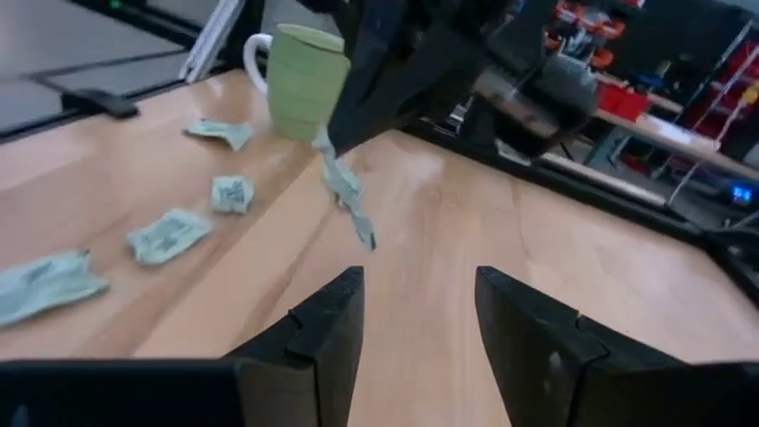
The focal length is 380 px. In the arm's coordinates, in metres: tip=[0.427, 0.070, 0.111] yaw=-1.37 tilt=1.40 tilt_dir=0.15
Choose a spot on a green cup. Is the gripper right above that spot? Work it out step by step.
Green cup: pixel (310, 64)
Where the gripper would land: below the image
Offset right in the image ≈ -0.077 m
Offset up in the image ≈ 0.304 m
Image right, in the arm's axes = (cos(yaw), sin(yaw)) = (cos(-1.37), sin(-1.37)) = (0.199, -0.980)
Image up, in the arm's axes = (-sin(yaw), cos(yaw)) = (0.980, 0.199)
Move = offset right · image right + offset up · image up = -0.077 · (0.199, -0.980) + 0.304 · (0.980, 0.199) = (0.283, 0.136) m
Target = tip + move = (0.427, 0.070) + (0.283, 0.136) = (0.710, 0.206) m
Distance to move = √(0.283² + 0.136²) = 0.314 m
Lined up (within 0.02 m)? 0.314 ≥ 0.02, so no
